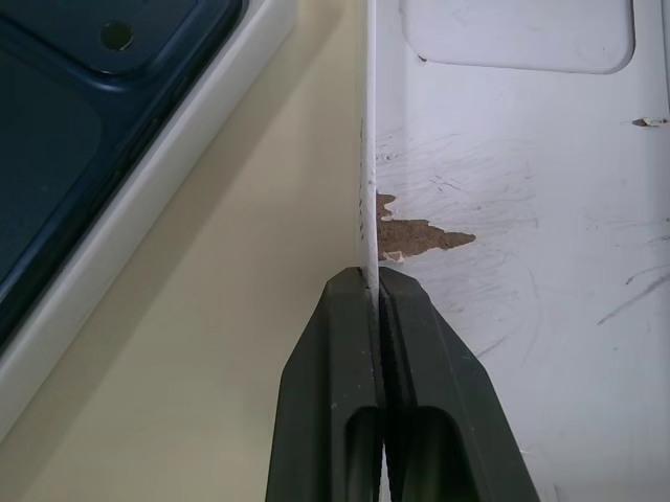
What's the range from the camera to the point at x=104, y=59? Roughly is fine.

approx. 9 cm

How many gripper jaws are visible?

There are two gripper jaws.

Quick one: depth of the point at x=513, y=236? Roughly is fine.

approx. 11 cm

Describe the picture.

A dark gripper closes on the thin edge of a scuffed white object with a chipped brown patch, with a glossy dark blue object with a white rim at the upper left.

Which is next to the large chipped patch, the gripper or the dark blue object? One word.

Gripper

